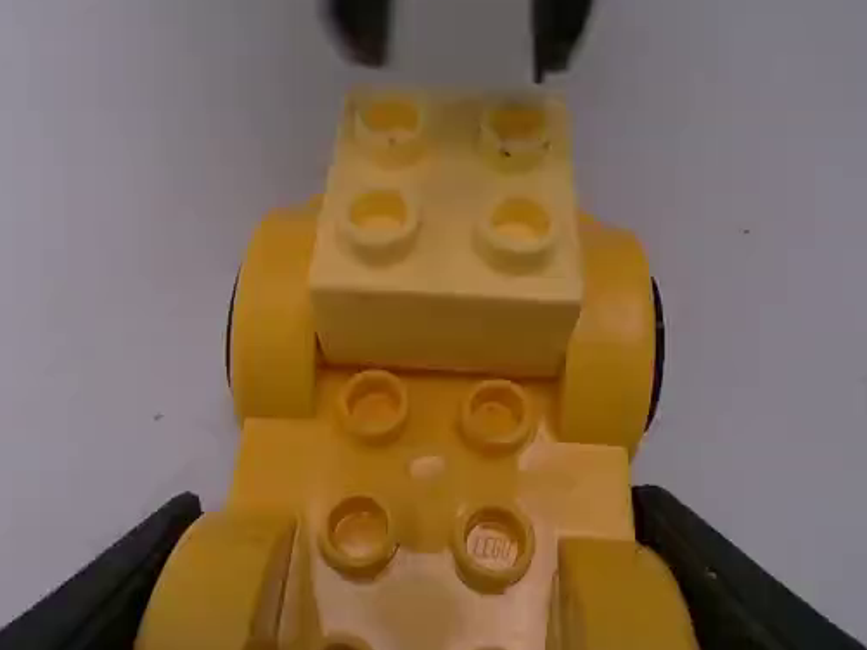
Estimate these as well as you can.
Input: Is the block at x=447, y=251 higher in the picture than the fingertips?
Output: Yes.
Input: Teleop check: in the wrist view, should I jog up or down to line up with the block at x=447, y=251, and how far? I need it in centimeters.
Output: Jog 4 centimeters up.
